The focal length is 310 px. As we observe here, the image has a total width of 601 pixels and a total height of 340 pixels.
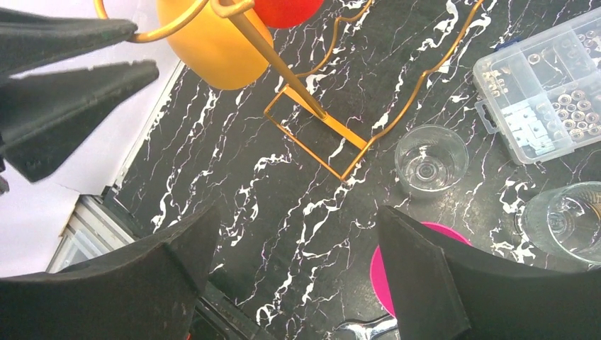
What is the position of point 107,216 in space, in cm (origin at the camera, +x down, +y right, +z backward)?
(8.4, -37.6, -59.1)

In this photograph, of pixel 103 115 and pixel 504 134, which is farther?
pixel 504 134

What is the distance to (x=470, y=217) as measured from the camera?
378 mm

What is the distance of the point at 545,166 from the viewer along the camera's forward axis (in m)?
0.36

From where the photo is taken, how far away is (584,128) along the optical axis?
320 millimetres

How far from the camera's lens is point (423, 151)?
389 mm

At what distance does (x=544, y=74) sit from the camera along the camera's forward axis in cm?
34.0

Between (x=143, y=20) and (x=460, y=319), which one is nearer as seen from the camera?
(x=460, y=319)

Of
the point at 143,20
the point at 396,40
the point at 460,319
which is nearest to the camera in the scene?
the point at 460,319

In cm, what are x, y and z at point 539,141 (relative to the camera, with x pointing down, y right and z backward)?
(-3.5, 26.0, -33.2)

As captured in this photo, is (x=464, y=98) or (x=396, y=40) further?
(x=396, y=40)

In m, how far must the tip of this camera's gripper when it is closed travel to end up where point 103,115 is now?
0.11

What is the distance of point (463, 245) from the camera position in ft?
0.30

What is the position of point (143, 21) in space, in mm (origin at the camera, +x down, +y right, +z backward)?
(-270, -281, -542)

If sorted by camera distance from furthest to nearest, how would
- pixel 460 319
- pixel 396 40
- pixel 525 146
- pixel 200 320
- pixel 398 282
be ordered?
1. pixel 200 320
2. pixel 396 40
3. pixel 525 146
4. pixel 398 282
5. pixel 460 319

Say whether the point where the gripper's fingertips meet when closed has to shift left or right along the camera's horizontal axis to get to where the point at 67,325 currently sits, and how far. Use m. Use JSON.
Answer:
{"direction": "left", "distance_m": 0.040}

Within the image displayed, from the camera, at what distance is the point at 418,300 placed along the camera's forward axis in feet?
0.32

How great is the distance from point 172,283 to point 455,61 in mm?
443

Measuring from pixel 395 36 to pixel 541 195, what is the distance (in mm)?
281

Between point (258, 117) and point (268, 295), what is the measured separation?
27.6cm

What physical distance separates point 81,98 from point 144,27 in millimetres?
498

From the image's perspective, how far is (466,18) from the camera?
41.5cm

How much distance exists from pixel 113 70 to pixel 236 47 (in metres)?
0.12

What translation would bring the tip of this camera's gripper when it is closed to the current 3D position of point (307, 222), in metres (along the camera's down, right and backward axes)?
(0.052, 0.011, -0.299)

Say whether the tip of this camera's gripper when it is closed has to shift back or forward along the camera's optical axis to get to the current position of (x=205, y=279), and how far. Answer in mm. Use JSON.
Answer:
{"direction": "back", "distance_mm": 21}

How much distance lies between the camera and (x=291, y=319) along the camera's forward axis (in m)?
0.43

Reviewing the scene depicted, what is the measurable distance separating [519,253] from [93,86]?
0.43m
